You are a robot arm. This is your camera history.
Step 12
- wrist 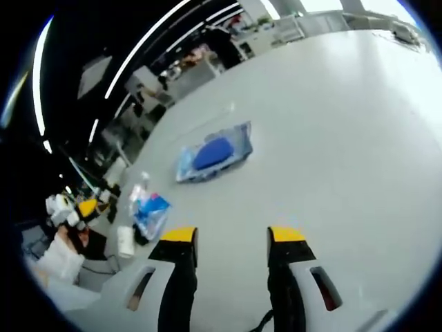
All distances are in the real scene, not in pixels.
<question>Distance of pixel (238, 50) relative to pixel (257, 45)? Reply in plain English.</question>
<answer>Close to 49.0 cm.</answer>
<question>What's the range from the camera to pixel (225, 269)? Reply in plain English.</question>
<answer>Its depth is about 16.9 cm.</answer>
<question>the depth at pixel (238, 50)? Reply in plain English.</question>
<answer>Its depth is about 204.6 cm.</answer>
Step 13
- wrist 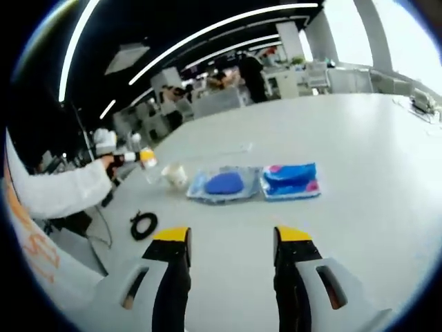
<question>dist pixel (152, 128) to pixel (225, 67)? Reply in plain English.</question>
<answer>It's about 295.9 cm.</answer>
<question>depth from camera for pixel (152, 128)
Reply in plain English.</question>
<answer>416.2 cm, roughly.</answer>
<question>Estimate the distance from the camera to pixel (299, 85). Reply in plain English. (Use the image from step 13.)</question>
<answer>That's 256.8 cm.</answer>
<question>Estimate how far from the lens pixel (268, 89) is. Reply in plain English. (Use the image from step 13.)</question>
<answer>Its depth is about 263.1 cm.</answer>
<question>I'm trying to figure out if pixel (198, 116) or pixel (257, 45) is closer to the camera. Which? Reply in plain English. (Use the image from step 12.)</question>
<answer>Looks like pixel (198, 116).</answer>
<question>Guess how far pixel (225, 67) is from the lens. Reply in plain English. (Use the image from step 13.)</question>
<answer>Estimated at 285.2 cm.</answer>
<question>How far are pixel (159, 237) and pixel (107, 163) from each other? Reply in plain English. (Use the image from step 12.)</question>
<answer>About 532.4 cm.</answer>
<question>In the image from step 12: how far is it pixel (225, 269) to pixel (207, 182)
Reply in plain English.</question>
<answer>Looks like 17.3 cm.</answer>
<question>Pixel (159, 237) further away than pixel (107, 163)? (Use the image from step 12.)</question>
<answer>no</answer>
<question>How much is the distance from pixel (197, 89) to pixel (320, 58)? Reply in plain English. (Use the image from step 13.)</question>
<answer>About 445.1 cm apart.</answer>
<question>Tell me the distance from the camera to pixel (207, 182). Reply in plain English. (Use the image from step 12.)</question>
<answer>About 29.7 cm.</answer>
